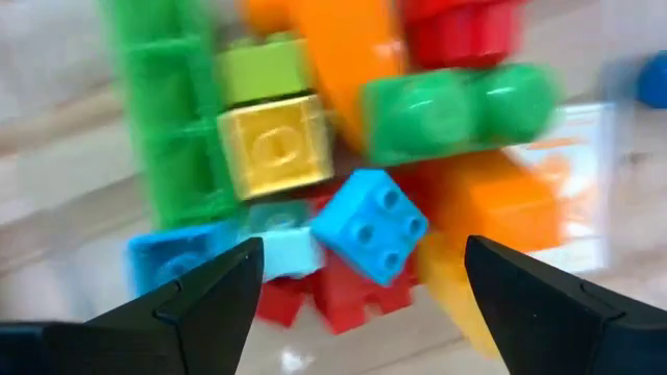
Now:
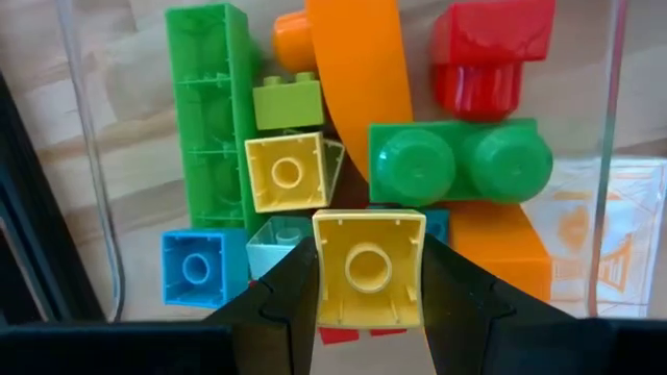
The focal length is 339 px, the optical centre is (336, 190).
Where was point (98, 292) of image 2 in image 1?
hidden
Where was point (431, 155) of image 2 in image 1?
[456, 104]
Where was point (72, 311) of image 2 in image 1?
out of view
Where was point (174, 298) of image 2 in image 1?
hidden
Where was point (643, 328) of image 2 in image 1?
on the gripper
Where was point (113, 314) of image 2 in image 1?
hidden
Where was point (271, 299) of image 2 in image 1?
on the gripper
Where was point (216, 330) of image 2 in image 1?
on the gripper
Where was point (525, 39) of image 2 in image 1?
out of view
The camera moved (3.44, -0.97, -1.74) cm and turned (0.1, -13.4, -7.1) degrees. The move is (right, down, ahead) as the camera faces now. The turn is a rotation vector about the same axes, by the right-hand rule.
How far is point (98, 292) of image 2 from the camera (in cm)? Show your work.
Match in image 1: hidden, so can't triangulate
Estimated depth ~ 24.0 cm
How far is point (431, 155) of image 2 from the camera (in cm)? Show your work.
Match in image 1: (456, 104)
Lens distortion: small
Corrected for the turn = (456, 104) rotated by (-0.1, 13.4, 7.1) degrees = (567, 117)
Disparity in x = 567 - 431 = 136 px
Pixels from centre = 567 - 336 = 231 px
Depth = (focal length * move right - pixels from centre * move ahead) / disparity = (339 * 3.44 - 231 * (-1.74)) / 136 = (1166.16 - (-401.94)) / 136 = 1568.1 / 136 = 11.5 cm
